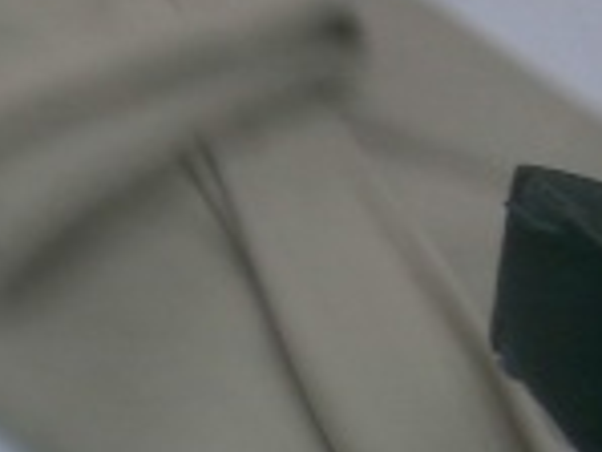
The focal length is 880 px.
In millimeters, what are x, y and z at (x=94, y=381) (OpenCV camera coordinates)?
(-43, 32, 178)

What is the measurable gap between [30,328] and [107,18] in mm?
94

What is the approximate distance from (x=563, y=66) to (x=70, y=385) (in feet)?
0.599

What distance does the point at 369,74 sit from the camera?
254 mm

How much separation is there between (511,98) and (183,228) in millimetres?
112

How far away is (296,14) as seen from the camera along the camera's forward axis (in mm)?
248

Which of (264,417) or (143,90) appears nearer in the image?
(264,417)

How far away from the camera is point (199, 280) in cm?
19.9

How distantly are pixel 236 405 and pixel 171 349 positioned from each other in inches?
0.70

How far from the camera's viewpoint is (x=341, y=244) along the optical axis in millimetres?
215

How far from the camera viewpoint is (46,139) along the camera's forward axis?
0.202 m

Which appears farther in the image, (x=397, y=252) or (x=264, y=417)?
(x=397, y=252)

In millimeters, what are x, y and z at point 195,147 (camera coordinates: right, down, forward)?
(-27, -20, 218)

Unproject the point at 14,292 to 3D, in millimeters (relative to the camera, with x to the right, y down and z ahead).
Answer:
(-61, 15, 181)

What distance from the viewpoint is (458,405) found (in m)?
0.202

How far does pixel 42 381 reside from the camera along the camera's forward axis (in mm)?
174

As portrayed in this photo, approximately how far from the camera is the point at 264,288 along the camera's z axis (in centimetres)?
20.2

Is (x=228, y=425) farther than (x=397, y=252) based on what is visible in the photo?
No

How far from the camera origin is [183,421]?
18.0cm

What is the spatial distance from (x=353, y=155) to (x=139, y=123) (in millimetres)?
56

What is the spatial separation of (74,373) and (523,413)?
96 millimetres
